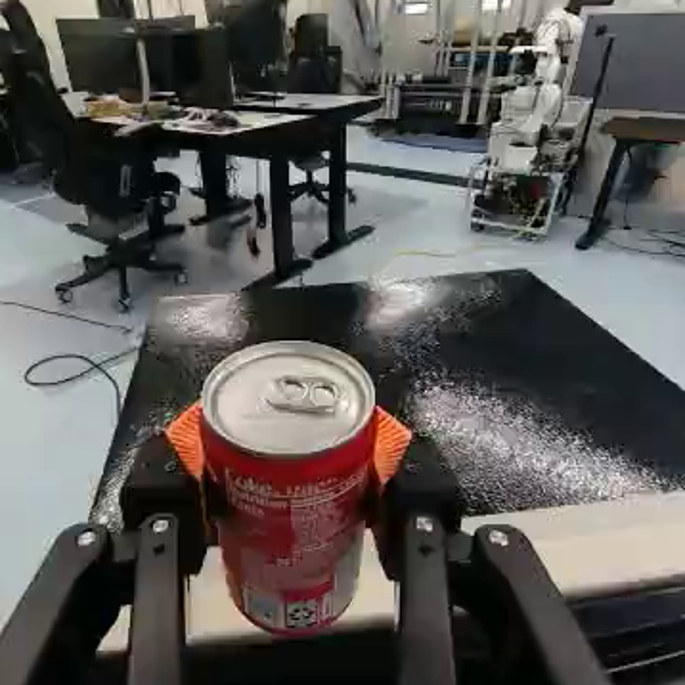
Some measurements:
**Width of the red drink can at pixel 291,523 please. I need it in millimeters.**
~45 mm

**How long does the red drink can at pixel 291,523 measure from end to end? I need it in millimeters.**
~112 mm

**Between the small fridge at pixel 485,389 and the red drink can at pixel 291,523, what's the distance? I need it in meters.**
~0.30 m

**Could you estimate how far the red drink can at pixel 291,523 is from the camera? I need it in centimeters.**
~14 cm

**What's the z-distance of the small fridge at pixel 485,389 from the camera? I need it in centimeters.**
~39 cm

